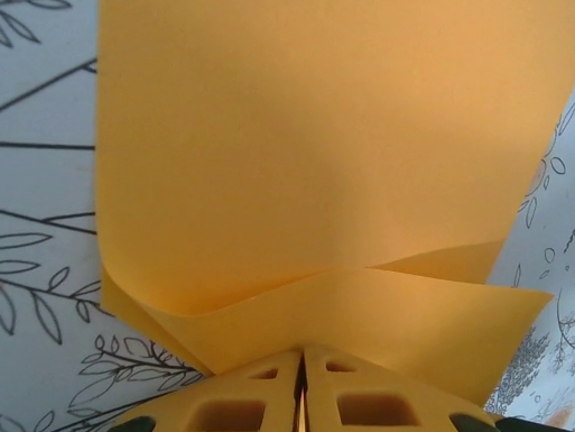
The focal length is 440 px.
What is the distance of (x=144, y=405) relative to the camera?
0.227 feet

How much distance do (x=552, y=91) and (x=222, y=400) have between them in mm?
100

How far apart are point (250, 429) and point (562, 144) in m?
0.106

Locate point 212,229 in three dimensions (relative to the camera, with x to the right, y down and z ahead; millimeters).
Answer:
(-12, 2, 69)

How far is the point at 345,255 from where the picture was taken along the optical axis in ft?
0.284

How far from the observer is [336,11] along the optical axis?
64 millimetres

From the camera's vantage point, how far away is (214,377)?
3.07 inches

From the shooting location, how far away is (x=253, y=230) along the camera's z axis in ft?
0.239

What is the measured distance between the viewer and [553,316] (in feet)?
0.552

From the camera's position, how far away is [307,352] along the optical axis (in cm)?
8.6

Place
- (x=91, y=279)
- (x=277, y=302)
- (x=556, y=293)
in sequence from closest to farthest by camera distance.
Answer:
(x=91, y=279) < (x=277, y=302) < (x=556, y=293)

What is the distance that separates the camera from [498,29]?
84mm

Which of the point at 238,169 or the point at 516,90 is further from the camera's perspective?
the point at 516,90

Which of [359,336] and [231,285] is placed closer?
[231,285]

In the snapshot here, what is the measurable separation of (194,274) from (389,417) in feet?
0.130

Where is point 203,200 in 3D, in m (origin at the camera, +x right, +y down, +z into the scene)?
(-0.012, -0.002, 0.066)

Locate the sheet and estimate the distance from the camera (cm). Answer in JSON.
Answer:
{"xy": [364, 136], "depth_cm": 7.7}
